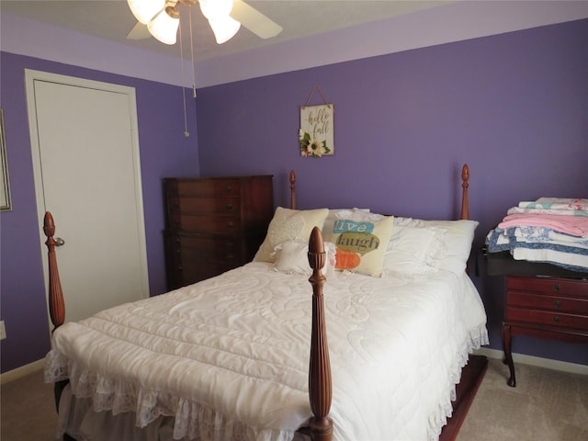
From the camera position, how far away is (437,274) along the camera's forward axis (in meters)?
2.42

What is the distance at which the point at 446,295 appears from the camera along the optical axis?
2223mm

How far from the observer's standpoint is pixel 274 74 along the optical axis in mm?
3584

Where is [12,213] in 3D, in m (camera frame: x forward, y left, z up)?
(2.80, 1.89, 0.05)

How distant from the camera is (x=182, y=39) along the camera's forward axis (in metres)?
3.37

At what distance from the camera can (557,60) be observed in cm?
251

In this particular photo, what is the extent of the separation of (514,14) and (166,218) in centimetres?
313

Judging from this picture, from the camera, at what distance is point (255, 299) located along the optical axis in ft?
7.04

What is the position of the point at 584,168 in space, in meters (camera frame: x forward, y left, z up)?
(2.49, -1.73, 0.31)

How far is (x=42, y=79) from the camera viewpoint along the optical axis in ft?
9.61

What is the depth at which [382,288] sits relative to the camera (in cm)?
224

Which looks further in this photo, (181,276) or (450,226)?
(181,276)

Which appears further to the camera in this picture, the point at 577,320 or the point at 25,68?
the point at 25,68

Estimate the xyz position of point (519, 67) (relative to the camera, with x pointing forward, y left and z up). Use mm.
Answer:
(2621, -1413, 959)

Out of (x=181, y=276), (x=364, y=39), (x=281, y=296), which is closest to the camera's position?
(x=281, y=296)

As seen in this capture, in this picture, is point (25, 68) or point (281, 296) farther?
point (25, 68)

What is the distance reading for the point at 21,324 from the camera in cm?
289

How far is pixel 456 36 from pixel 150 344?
104 inches

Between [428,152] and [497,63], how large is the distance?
69 centimetres

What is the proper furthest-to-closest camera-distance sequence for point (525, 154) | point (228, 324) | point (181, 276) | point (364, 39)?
point (181, 276) → point (364, 39) → point (525, 154) → point (228, 324)

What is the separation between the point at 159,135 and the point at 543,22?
3030 mm

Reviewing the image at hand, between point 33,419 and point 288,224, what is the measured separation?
1.89m

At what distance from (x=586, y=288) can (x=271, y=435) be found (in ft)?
6.22
